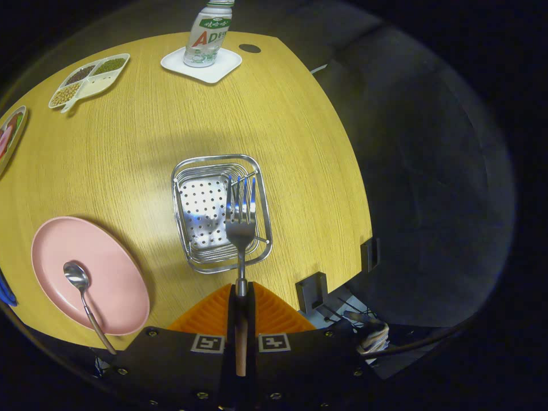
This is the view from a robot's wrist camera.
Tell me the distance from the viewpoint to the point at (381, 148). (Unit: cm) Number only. 52.9
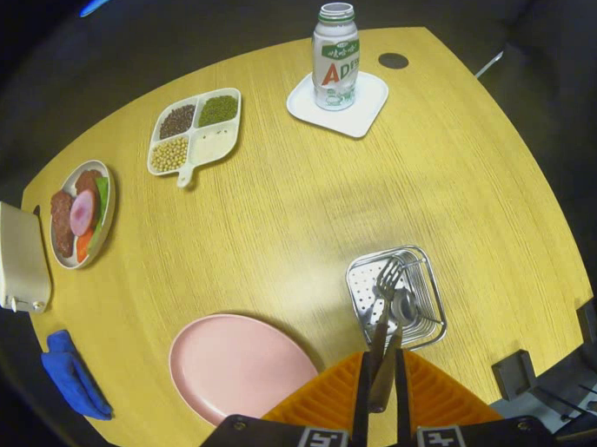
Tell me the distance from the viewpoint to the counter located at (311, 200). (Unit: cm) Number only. 37.3
